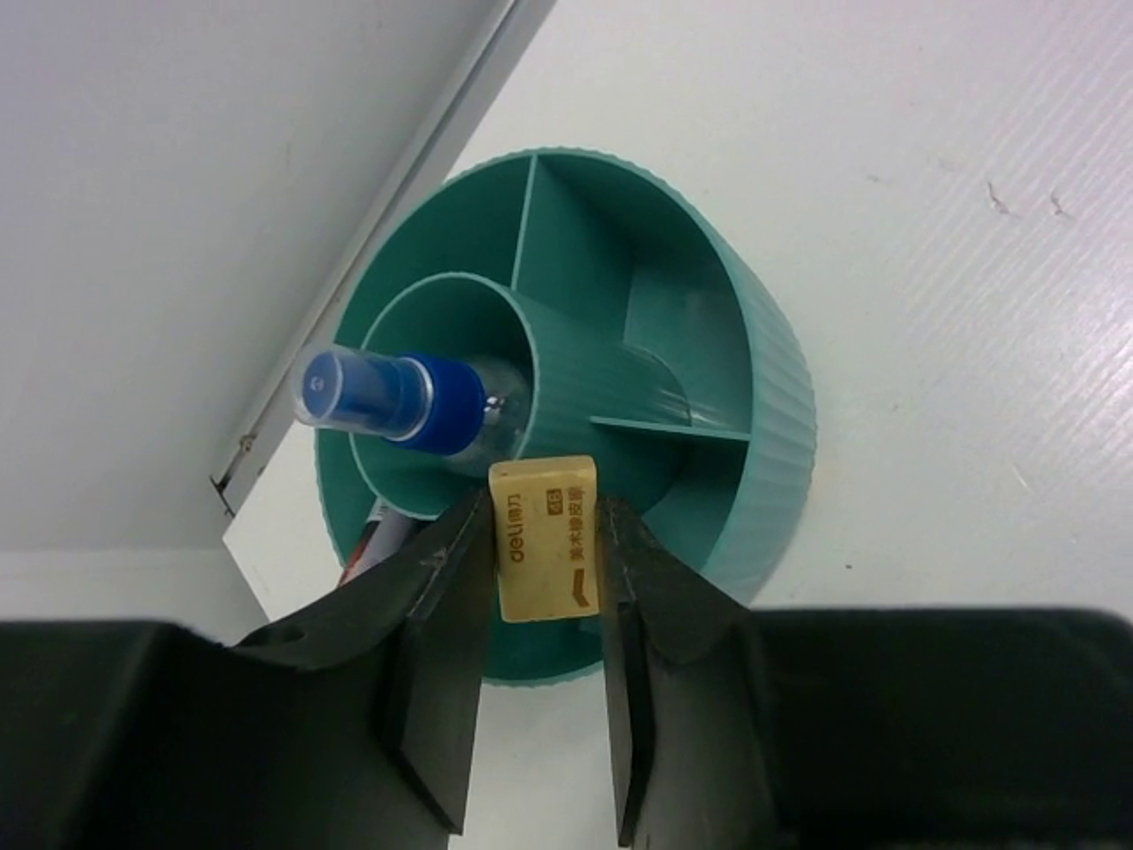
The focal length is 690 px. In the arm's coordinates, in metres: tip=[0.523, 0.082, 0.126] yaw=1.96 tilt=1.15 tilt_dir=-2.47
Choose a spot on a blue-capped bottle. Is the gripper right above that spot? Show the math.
Blue-capped bottle: pixel (462, 411)
Going straight down, the gripper lands at: (544, 510)
Gap right in the picture ≈ -0.016 m
Gap up in the picture ≈ 0.023 m
Picture right, in the arm's axes = (cos(yaw), sin(yaw)) = (cos(1.96), sin(1.96)) = (-0.379, 0.925)
Picture up, in the arm's axes = (-sin(yaw), cos(yaw)) = (-0.925, -0.379)
Move = gap right × picture right + gap up × picture up = -0.016 × (-0.379, 0.925) + 0.023 × (-0.925, -0.379) = (-0.015, -0.024) m
New position = tip + move = (0.523, 0.082) + (-0.015, -0.024) = (0.508, 0.058) m
Distance to move = √((-0.015)² + (-0.024)²) = 0.028 m
Lined up (within 0.02 m)? 0.028 ≥ 0.02, so no
